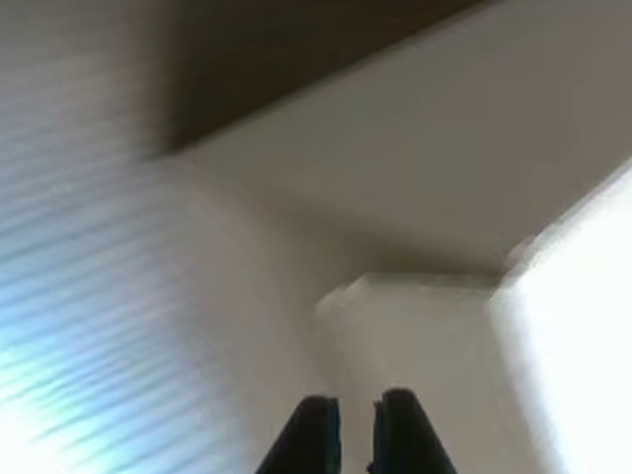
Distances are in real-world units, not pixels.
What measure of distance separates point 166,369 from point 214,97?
0.069 m

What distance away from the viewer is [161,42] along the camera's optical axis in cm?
17.0

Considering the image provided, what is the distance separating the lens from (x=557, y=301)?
0.105 meters

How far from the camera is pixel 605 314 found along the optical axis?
112 mm

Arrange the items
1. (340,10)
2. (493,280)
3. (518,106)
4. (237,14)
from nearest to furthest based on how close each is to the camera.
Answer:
(493,280) → (518,106) → (237,14) → (340,10)

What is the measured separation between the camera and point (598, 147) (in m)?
0.120

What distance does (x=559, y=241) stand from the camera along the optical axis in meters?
0.104

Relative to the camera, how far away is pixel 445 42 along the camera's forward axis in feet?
0.657

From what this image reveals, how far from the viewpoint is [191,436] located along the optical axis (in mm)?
203

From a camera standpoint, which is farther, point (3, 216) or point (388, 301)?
point (3, 216)

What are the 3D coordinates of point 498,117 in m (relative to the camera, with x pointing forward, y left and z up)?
(0.142, -0.036, 0.023)

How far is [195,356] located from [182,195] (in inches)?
1.78

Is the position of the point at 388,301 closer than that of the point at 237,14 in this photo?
Yes

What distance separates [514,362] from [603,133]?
4.5 cm

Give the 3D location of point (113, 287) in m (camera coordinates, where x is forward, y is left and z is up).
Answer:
(0.177, 0.047, -0.011)

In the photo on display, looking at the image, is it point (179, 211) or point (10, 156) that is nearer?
point (10, 156)

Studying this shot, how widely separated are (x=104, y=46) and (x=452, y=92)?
7.7 centimetres

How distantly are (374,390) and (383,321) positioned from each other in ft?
0.069

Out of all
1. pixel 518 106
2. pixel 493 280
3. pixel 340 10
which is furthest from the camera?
pixel 340 10

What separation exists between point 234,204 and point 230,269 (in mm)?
22

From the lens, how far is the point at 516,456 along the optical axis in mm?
114

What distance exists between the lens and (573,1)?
207 mm

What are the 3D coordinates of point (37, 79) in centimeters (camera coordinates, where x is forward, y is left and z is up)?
(15.4, 5.7, 3.3)
